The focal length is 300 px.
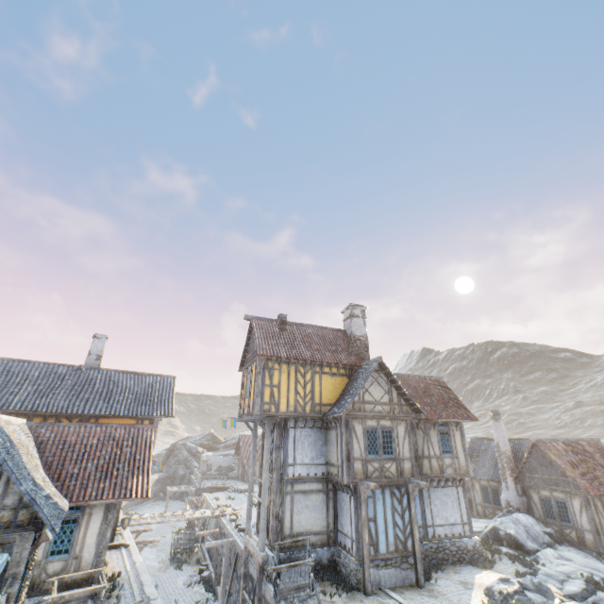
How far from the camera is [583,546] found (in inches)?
716

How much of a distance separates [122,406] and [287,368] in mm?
11138

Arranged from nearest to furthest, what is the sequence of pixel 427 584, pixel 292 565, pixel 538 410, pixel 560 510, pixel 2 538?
pixel 2 538, pixel 292 565, pixel 427 584, pixel 560 510, pixel 538 410

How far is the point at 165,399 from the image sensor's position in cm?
2100

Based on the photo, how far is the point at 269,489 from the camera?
1692cm

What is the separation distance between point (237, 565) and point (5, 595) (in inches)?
543

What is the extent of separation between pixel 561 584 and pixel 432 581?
213 inches

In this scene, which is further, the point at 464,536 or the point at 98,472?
the point at 464,536

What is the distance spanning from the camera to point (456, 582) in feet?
45.0

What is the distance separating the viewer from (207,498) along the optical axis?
101ft

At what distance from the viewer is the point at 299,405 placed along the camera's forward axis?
1644 centimetres

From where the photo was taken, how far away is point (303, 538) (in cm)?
1333

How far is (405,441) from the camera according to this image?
52.0 feet

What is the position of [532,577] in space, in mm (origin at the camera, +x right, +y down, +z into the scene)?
(9998, 11920, 13086)

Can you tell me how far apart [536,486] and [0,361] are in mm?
35642

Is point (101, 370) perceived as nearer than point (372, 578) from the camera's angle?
No

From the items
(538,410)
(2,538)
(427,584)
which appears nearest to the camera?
(2,538)

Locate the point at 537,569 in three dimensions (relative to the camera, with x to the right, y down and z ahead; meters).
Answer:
(11.03, 12.53, 14.14)

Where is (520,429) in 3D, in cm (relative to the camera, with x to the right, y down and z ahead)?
(5078, 2972, 7019)

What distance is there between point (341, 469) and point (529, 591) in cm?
850

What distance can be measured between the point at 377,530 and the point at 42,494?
13.2m

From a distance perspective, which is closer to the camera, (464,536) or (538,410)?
(464,536)

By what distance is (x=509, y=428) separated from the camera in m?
71.8
